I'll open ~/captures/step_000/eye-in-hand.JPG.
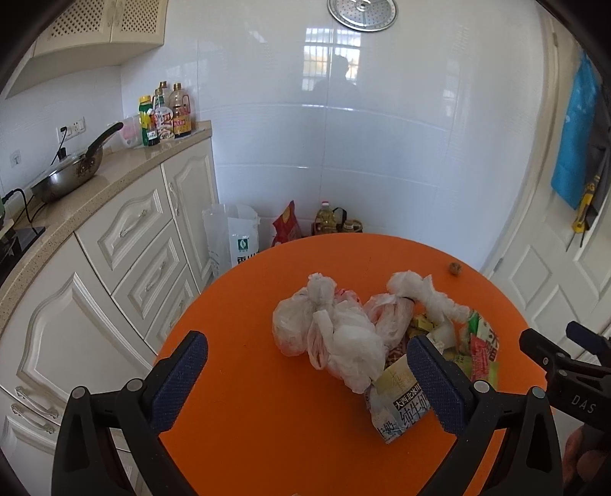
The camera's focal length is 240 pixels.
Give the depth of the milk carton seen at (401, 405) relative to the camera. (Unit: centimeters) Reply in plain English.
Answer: About 16.1 cm.
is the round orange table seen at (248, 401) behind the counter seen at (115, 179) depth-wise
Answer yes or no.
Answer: No
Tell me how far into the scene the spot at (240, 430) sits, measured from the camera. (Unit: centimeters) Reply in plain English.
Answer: Roughly 17.0 cm from the viewpoint.
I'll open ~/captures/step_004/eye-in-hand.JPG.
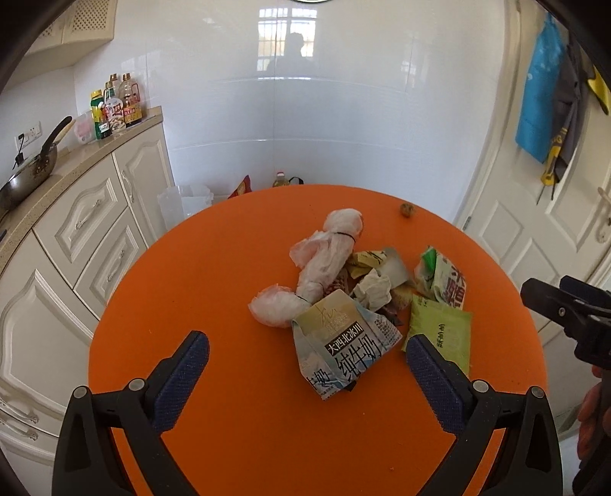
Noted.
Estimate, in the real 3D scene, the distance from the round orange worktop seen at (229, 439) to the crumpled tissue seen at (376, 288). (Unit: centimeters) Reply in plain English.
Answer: roughly 22.0 cm
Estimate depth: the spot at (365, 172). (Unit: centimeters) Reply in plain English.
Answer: That's 112.3 cm.
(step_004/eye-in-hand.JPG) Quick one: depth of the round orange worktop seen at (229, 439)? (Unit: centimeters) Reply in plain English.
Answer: Roughly 17.4 cm.
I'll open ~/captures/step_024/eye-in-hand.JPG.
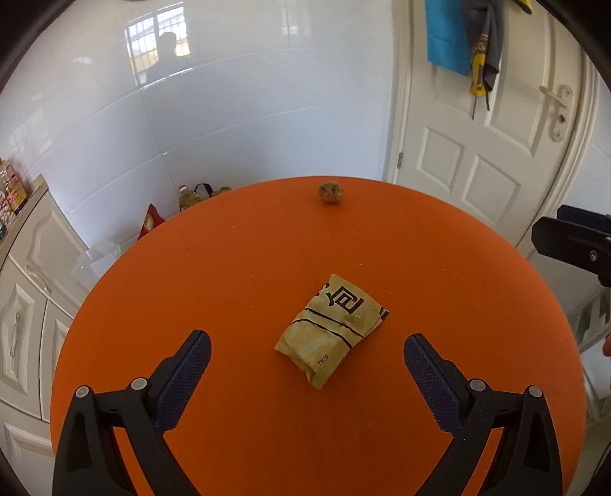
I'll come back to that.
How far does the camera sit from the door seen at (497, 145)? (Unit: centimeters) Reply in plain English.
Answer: Close to 60.2 cm.
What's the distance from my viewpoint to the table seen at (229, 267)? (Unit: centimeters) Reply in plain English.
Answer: That's 23.1 cm.
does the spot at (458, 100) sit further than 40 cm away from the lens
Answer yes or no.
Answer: Yes
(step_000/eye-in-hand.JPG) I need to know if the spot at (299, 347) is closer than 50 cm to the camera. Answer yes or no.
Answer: Yes
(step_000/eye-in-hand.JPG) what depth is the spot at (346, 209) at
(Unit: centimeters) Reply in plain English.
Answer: I'd estimate 106.0 cm.
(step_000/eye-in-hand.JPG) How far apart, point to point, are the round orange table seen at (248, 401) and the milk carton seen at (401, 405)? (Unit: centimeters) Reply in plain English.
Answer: ~13.5 cm
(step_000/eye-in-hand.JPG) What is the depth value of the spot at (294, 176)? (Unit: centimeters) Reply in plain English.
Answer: Its depth is about 96.9 cm.
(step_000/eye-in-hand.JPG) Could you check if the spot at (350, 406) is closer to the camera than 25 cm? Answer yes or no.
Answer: Yes
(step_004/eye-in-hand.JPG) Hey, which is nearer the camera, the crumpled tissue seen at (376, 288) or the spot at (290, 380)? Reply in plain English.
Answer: the spot at (290, 380)
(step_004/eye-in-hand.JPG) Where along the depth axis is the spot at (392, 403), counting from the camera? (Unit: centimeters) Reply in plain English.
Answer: I'd estimate 20.4 cm.
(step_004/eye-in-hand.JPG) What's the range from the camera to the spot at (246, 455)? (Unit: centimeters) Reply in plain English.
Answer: Maybe 16.5 cm.
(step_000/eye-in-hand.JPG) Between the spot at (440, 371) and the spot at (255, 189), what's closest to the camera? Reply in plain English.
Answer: Pretty sure it's the spot at (440, 371).
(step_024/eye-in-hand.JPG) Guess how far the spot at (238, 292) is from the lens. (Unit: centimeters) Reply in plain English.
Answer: Its depth is about 21.3 cm.
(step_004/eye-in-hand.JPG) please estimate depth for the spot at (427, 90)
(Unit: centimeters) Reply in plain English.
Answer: 79.9 cm, roughly.
